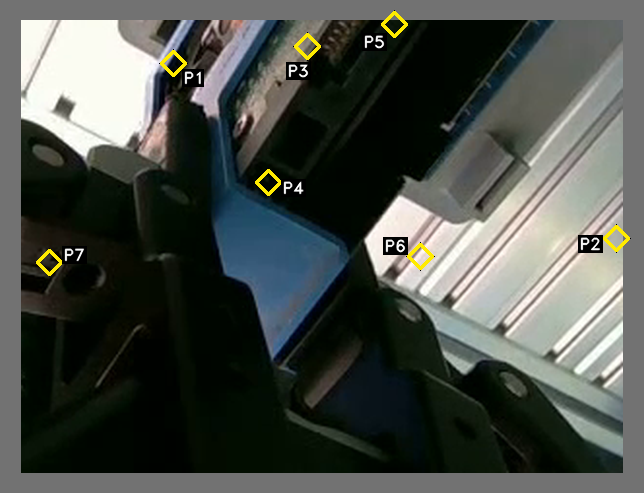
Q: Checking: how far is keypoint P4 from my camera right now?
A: From the lens, keypoint P4 is about 13.5 cm away.
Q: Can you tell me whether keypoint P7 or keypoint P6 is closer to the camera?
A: Of keypoint P6 and keypoint P7, the one nearer the lens is keypoint P7.
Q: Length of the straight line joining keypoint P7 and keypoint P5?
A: The 3D distance between keypoint P7 and keypoint P5 comes to 6.5 cm.
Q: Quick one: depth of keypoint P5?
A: The camera sees keypoint P5 at a depth of 12.4 cm.
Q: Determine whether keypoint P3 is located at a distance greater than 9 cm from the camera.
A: yes
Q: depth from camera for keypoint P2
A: In camera coordinates, keypoint P2 has a depth of 44.7 cm.
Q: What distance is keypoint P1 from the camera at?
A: The range from the camera to keypoint P1 is 22.9 cm.
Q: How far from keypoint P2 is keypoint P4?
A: Keypoint P4 and keypoint P2 sit about 35.4 cm from each other.
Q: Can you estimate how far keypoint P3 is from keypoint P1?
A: From keypoint P1 to keypoint P3 it is 10.9 cm.
